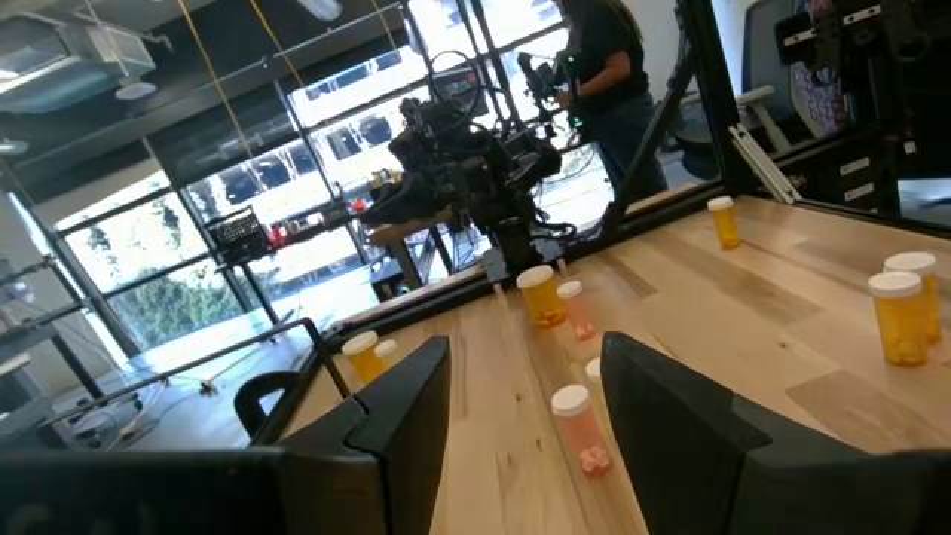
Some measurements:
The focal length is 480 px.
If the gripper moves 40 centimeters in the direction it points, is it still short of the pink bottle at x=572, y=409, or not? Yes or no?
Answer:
no
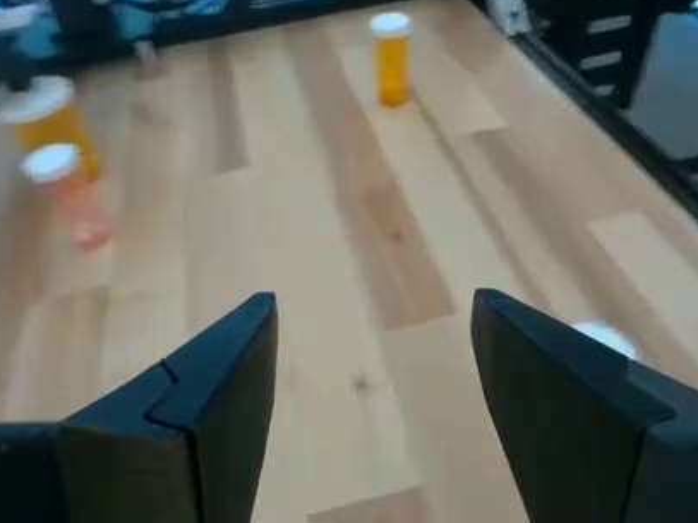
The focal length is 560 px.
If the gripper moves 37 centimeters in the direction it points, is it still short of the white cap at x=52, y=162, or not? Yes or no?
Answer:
no
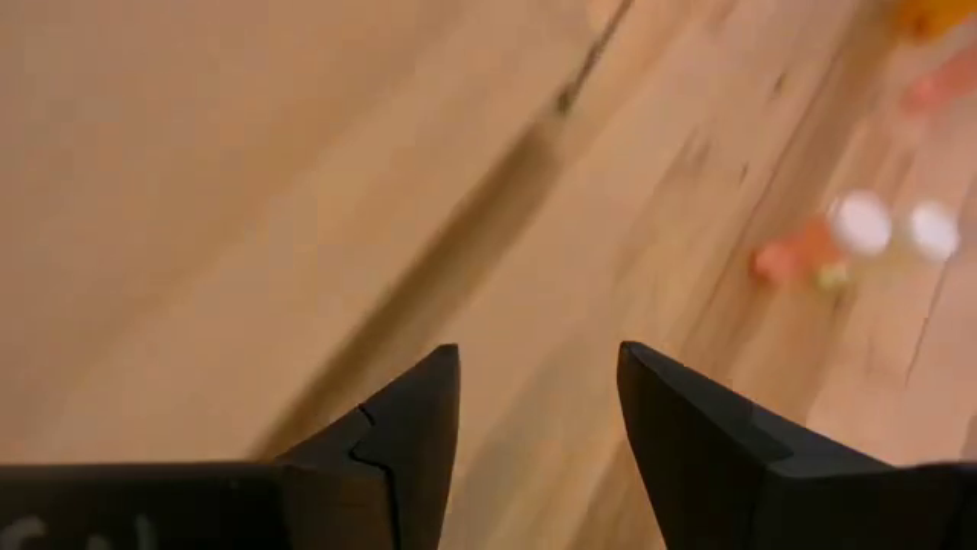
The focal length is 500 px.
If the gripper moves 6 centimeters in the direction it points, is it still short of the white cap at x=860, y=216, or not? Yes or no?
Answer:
yes
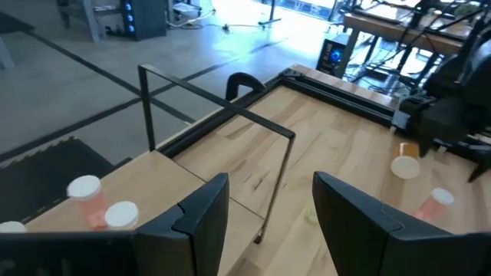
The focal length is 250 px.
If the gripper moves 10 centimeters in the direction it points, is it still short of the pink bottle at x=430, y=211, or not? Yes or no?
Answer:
yes
